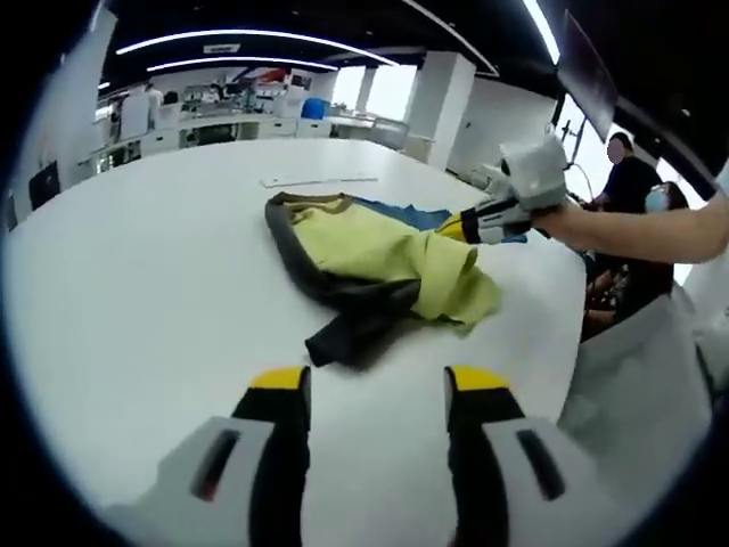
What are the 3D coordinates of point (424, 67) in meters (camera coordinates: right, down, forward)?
(0.968, -3.944, 3.460)

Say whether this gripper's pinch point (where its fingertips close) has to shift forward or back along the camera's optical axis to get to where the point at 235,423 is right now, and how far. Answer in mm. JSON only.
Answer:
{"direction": "back", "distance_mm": 68}

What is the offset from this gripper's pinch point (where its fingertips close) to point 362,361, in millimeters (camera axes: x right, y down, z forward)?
(-8, 28, 64)

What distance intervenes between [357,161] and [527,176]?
0.627 meters

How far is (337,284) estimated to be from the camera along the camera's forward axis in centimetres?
24.2

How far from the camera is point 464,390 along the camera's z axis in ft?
0.275

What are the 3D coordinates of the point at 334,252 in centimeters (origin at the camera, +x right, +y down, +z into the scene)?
(-4.8, -1.7, 27.6)

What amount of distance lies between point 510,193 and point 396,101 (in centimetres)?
609.0

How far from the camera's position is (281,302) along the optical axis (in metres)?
0.218

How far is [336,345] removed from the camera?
0.592 feet

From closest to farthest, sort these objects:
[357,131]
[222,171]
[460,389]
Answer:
[460,389], [222,171], [357,131]

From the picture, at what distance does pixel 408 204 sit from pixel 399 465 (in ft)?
1.542

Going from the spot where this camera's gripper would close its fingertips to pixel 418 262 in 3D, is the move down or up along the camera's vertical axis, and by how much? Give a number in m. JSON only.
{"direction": "up", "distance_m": 0.055}

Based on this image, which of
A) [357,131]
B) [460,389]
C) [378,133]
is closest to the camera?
[460,389]

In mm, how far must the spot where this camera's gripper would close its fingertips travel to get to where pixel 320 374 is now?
69

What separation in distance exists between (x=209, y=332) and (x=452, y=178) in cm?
93.1

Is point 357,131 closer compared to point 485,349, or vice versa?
point 485,349

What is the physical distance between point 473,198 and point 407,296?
0.607m

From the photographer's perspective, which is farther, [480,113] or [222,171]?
[480,113]

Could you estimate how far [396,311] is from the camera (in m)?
0.214

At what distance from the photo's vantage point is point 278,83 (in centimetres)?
464.6

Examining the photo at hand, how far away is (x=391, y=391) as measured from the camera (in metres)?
0.170

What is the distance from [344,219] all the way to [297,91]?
2.466m

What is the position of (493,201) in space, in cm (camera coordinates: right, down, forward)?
(15.8, -8.8, 28.5)

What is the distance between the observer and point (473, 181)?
3.070 metres

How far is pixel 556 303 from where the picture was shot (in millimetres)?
323

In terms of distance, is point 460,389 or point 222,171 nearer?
point 460,389
